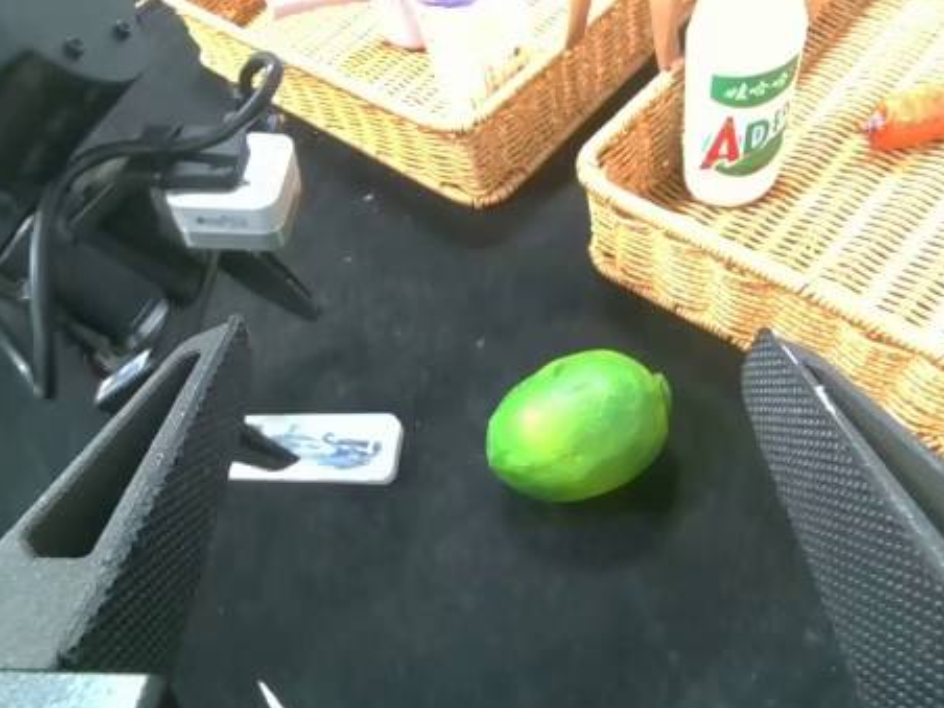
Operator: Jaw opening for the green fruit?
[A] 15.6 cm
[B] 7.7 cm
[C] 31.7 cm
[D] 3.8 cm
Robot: B
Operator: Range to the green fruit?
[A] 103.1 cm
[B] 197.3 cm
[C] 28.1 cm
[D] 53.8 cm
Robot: C
